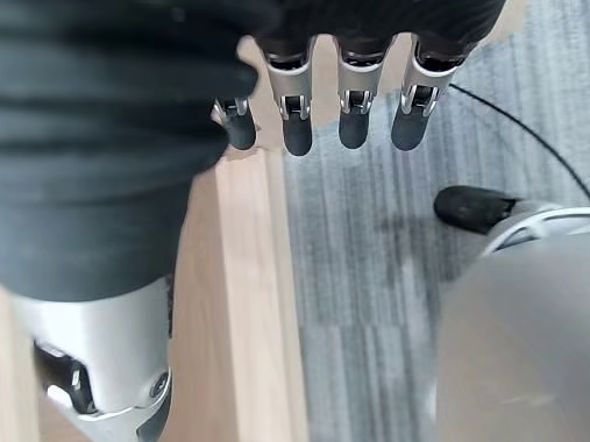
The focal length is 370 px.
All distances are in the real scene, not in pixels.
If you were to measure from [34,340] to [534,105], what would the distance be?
64.5 centimetres

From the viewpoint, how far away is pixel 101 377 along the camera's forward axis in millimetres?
73

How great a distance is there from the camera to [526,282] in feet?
0.505

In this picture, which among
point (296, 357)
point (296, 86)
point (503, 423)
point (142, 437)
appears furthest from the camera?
point (296, 357)

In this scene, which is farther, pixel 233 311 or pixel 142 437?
pixel 233 311

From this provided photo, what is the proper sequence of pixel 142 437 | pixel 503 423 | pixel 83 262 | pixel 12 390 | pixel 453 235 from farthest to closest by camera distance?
pixel 453 235 → pixel 12 390 → pixel 503 423 → pixel 142 437 → pixel 83 262

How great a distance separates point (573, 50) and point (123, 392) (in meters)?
0.674

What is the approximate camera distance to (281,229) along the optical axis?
2.225 feet

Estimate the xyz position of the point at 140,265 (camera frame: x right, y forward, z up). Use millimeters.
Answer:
(-28, 65, -8)

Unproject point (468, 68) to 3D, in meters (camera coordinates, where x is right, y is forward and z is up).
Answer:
(0.266, 0.578, 0.235)

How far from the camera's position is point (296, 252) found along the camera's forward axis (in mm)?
699

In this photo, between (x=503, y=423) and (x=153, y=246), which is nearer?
(x=153, y=246)

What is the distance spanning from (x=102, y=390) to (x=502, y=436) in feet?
0.416

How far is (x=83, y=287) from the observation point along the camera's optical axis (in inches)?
2.46

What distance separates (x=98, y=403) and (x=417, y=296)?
1.920ft

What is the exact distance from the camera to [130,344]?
0.242 feet

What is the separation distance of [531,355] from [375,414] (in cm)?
57.2

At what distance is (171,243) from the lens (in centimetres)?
7.1

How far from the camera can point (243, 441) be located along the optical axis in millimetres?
648

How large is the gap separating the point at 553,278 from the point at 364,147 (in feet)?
1.716

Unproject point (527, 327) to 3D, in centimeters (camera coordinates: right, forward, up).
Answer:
(8.7, 14.0, -4.0)

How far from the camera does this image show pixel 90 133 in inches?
1.90

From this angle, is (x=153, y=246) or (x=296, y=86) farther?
(x=296, y=86)
